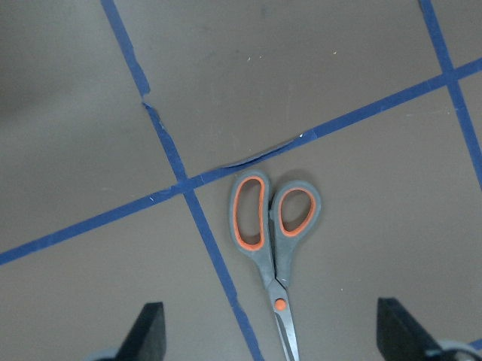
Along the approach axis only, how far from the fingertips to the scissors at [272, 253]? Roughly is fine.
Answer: About 14 cm.
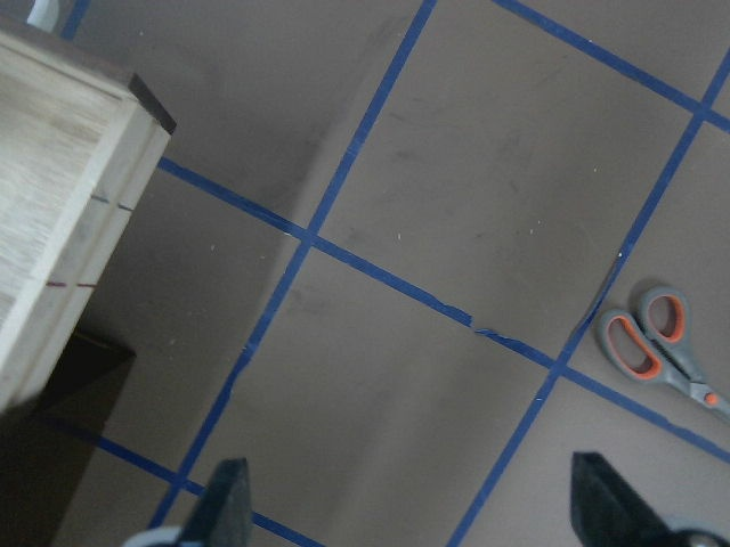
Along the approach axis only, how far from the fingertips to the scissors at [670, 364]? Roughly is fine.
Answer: About 28 cm.
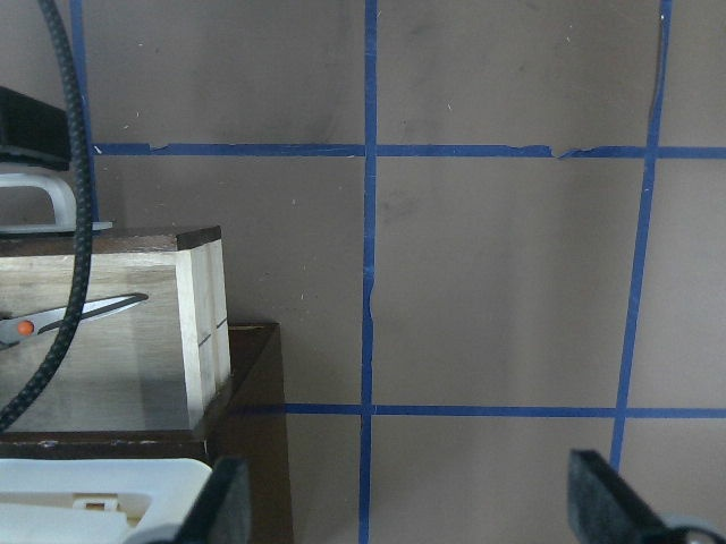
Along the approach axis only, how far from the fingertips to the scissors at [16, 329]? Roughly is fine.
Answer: About 19 cm.
